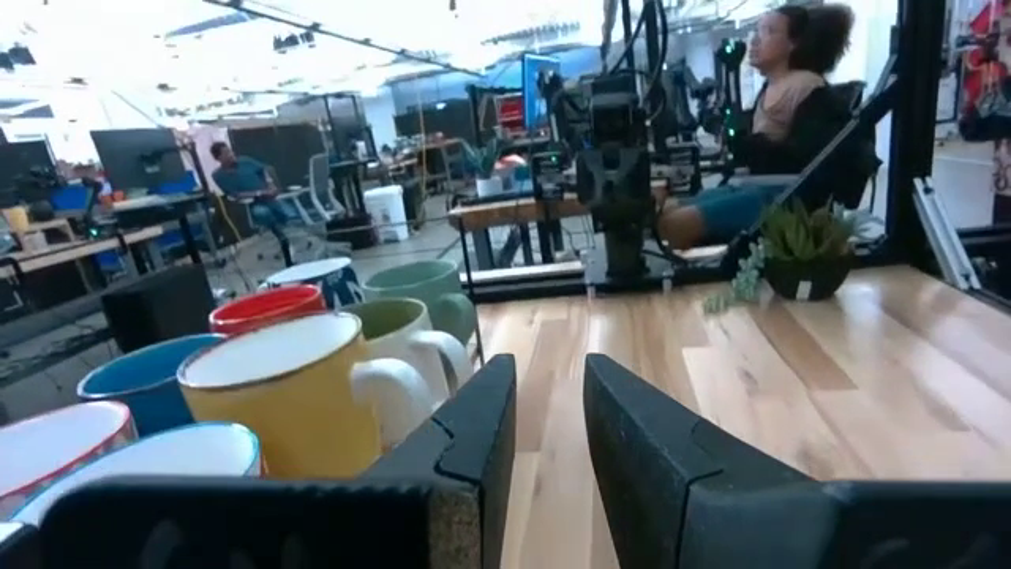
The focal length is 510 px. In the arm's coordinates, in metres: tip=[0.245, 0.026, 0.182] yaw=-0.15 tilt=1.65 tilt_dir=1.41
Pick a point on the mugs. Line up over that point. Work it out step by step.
Mugs: pixel (293, 402)
Spot straight below the gripper: below the image
Offset right in the image ≈ -0.123 m
Offset up in the image ≈ 0.120 m
Image right, in the arm's axes = (cos(yaw), sin(yaw)) = (cos(-0.15), sin(-0.15)) = (0.989, -0.149)
Image up, in the arm's axes = (-sin(yaw), cos(yaw)) = (0.149, 0.989)
Move = offset right × image right + offset up × image up = -0.123 × (0.989, -0.149) + 0.120 × (0.149, 0.989) = (-0.104, 0.137) m
Target = tip + move = (0.245, 0.026) + (-0.104, 0.137) = (0.141, 0.163) m
Distance to move = √((-0.104)² + 0.137²) = 0.172 m
Lined up before moving (within 0.02 m)? 0.172 ≥ 0.02, so no
